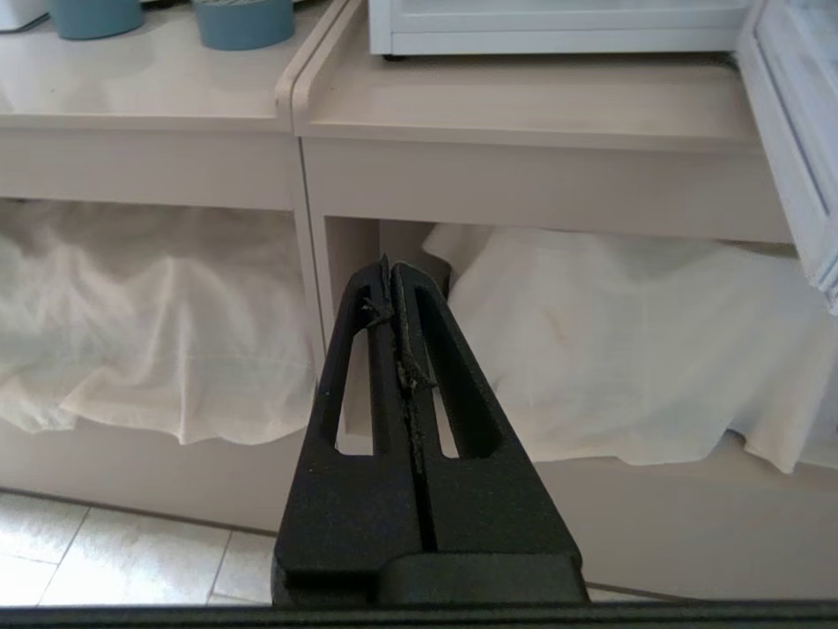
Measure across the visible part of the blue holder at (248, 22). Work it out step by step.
Actual size ≈ 11.3 cm
Opposite edges: (197, 22), (294, 22)
Apparent size = 294 - 197 = 97 px
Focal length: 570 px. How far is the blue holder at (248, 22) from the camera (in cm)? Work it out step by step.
Distance = focal length × actual size / apparent size = 570 × 11.3 / 97 = 66.4 cm
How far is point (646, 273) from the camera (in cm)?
67.5
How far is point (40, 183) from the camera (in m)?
0.633
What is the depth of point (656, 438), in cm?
77.0
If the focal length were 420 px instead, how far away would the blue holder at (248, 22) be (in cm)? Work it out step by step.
Distance = focal length × actual size / apparent size = 420 × 11.3 / 97 = 48.9 cm
